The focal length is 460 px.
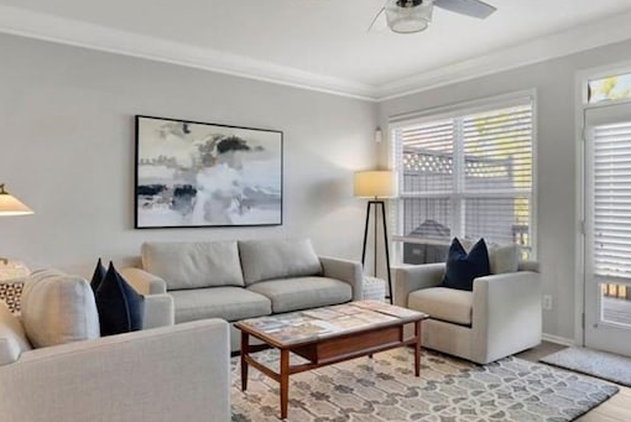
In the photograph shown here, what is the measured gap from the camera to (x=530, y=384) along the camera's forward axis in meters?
2.95

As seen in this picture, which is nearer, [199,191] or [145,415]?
[145,415]

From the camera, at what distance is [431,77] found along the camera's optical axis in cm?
488

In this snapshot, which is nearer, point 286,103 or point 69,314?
point 69,314

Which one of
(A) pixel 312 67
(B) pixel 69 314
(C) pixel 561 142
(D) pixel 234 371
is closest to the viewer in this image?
(B) pixel 69 314

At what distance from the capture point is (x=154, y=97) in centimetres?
406

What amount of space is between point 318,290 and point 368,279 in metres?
0.90

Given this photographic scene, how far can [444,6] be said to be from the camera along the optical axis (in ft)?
8.72

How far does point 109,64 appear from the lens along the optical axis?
152 inches

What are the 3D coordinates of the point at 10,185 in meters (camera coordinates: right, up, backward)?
(-2.23, 0.19, -3.47)

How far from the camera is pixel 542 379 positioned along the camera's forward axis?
303 centimetres

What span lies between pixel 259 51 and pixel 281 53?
0.69 feet

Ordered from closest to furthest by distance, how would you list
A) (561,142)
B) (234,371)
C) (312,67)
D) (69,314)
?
(69,314)
(234,371)
(561,142)
(312,67)

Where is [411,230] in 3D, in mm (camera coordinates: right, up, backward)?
(1119, -229, -5371)

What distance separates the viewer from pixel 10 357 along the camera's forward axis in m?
1.64

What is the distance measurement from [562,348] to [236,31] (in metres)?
3.67

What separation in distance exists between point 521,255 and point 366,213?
2.03 m

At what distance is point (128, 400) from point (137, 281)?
1.58 meters

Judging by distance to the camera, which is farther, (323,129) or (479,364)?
(323,129)

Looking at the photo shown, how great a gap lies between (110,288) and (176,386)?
54cm

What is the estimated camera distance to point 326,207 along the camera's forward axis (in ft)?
17.1

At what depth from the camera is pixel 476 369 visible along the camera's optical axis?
3.22 metres

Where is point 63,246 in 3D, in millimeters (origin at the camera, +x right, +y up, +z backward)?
(-1959, -278, -3690)
